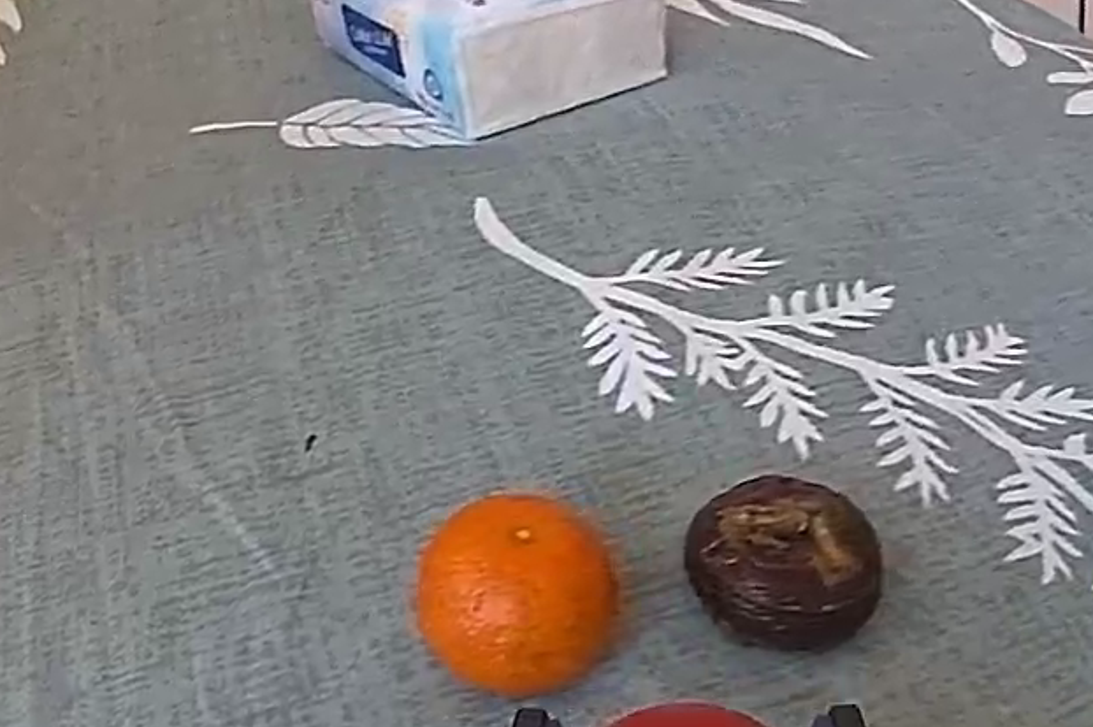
To be horizontally centred in the photo, the dark wrinkled fruit at pixel (782,562) would need to move left.
For the dark wrinkled fruit at pixel (782,562) to get to the tissue box at pixel (489,35), it must be dragged across the image to the left.
the dark wrinkled fruit at pixel (782,562) is the destination; in depth from the camera, the tissue box at pixel (489,35) goes closer
Toward the tissue box at pixel (489,35), the dark wrinkled fruit at pixel (782,562) must move in the image in this vertical direction: up.
